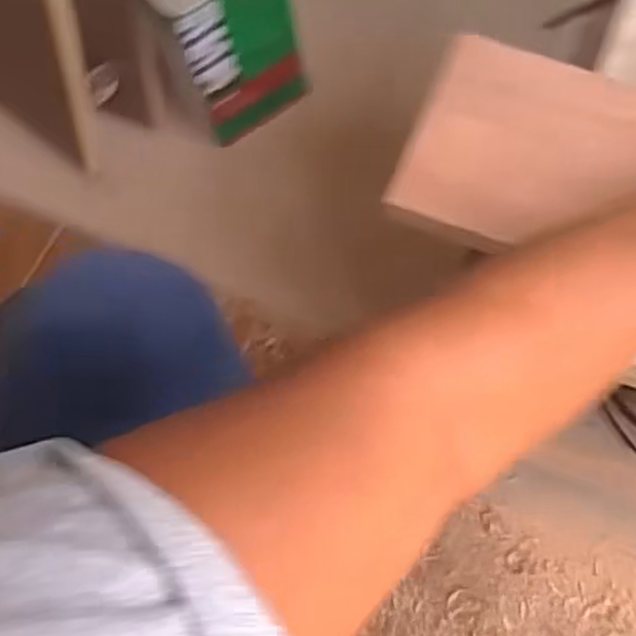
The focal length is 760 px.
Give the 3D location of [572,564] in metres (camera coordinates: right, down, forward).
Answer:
(0.286, 0.277, 0.807)

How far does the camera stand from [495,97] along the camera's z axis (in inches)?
17.95

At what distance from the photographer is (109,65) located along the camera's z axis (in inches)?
40.05

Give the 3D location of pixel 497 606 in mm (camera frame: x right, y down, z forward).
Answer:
(199, 318, 798)

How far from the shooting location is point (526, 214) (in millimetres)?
416

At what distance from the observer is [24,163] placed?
3.880 ft

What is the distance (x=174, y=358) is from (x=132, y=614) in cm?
25.7

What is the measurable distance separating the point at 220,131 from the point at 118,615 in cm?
95.5

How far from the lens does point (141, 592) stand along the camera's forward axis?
0.164 meters

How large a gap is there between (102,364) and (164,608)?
0.250 meters

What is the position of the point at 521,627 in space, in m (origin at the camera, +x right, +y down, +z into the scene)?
(0.223, 0.338, 0.788)

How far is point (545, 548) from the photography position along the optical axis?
2.684ft

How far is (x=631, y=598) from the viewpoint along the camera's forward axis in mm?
785

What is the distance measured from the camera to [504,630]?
2.585 feet

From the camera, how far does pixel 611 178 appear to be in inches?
16.31
